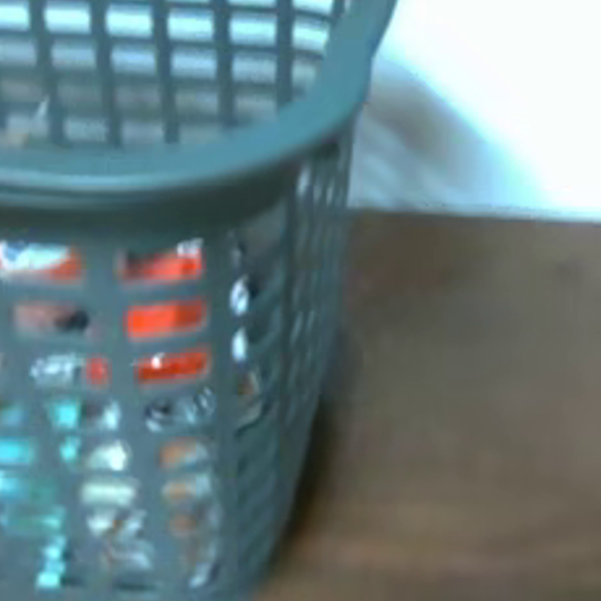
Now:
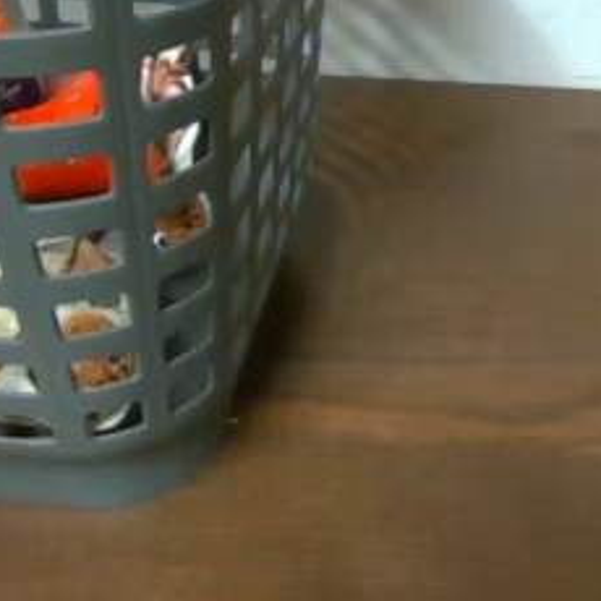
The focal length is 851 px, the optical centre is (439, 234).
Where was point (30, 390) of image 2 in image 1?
[141, 559]
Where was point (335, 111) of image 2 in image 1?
[351, 244]
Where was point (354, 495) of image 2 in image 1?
out of view
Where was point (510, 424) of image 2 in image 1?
[489, 555]
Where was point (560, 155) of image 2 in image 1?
[540, 291]
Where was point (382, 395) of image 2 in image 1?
[391, 530]
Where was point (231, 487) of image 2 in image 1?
out of view
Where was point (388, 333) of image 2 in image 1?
[395, 471]
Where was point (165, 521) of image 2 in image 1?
out of view
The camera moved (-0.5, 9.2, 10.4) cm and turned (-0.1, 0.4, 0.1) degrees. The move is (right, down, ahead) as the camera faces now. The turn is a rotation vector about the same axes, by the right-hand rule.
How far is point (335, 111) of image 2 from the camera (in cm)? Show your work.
In image 1: (351, 244)
Lens distortion: small
With the camera's turn undone = (351, 244) rotated by (0.1, -0.4, -0.1) degrees = (345, 243)
Shift in y = 243 - 111 = 132 px
Pixels from centre = 243 - 234 = 9 px
Depth = (focal length · move down - pixels from centre · move ahead) / shift = (851 · 9.2 - 9 · 10.4) / 132 = (7829.2 - 93.6) / 132 = 7735.6 / 132 = 58.6 cm
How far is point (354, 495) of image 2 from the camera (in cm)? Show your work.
In image 1: out of view, so can't triangulate
Depth ≈ 30.7 cm
